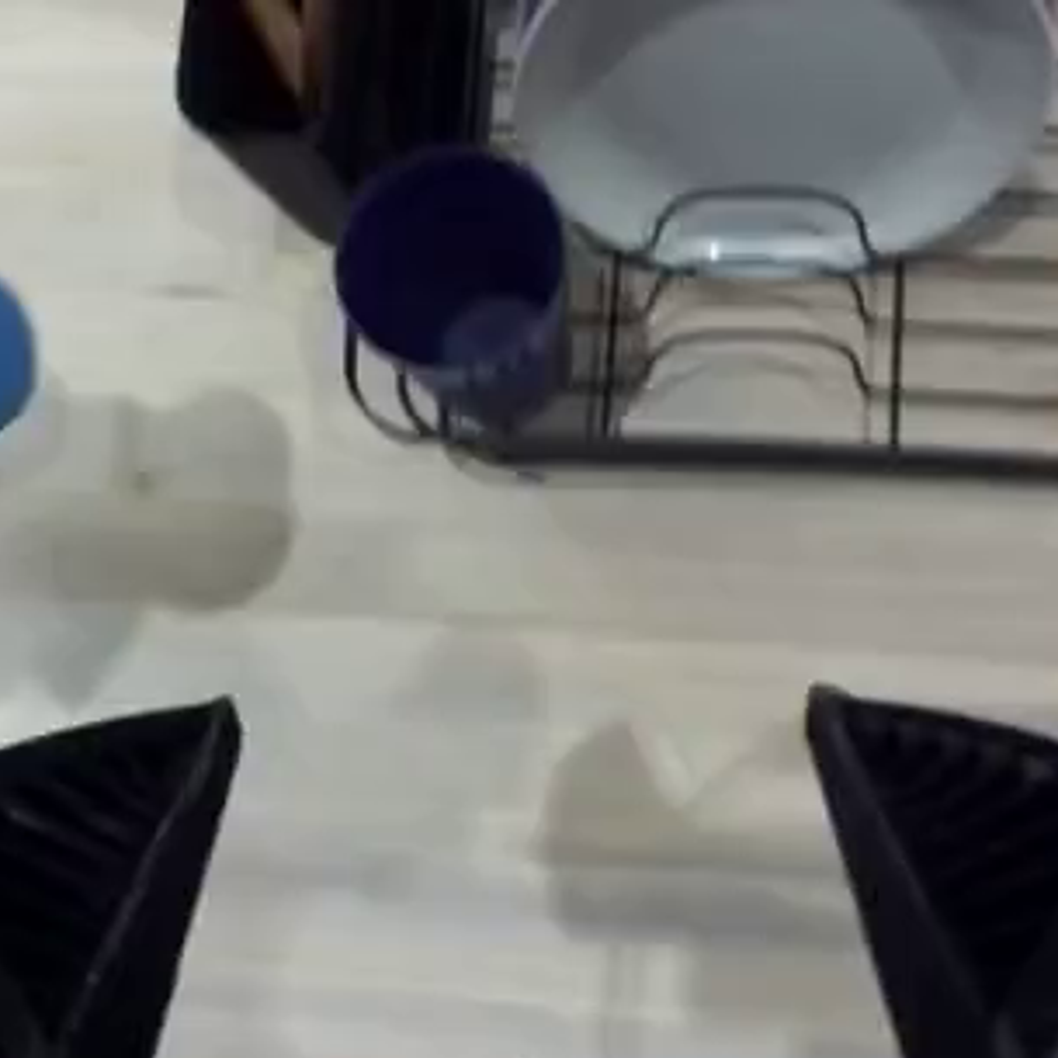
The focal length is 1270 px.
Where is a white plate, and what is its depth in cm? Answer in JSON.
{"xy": [872, 102], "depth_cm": 44.0}
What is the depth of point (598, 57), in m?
0.43
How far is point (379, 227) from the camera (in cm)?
42.1
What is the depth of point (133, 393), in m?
0.54
